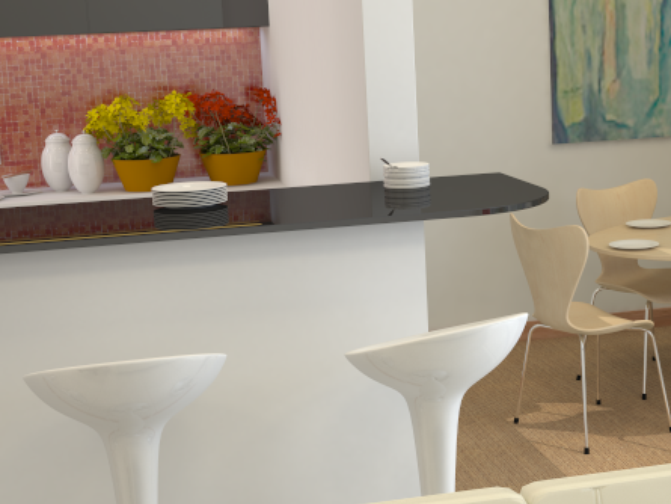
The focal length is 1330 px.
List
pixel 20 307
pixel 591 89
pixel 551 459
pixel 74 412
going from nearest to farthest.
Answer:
pixel 74 412, pixel 20 307, pixel 551 459, pixel 591 89

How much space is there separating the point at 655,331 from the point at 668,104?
1208 mm

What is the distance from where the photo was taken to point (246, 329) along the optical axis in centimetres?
353

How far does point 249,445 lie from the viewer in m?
3.59

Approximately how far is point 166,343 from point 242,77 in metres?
3.21

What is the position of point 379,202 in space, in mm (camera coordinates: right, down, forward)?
(122, -136, 3688)

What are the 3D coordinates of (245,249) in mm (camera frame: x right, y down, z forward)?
(-233, -6, 3498)

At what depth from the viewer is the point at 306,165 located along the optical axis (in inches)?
213

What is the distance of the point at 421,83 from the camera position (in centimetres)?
669

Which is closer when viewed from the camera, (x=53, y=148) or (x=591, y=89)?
(x=53, y=148)

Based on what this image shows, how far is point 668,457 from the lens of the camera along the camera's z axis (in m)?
5.08

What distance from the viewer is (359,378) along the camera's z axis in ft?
11.9

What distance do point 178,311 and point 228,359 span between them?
185 mm

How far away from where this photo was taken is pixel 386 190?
3.93 m

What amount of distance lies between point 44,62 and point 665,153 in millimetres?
3196

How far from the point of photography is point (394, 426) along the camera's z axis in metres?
3.65

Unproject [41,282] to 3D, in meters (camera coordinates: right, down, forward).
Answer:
(-0.73, 0.08, 3.42)

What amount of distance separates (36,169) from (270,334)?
3.19 meters

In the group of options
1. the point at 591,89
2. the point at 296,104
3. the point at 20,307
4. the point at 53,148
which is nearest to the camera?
the point at 20,307

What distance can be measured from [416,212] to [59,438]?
42.7 inches

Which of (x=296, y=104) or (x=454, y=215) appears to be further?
(x=296, y=104)

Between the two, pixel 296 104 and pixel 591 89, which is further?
pixel 591 89

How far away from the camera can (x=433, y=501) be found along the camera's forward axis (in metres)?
2.21
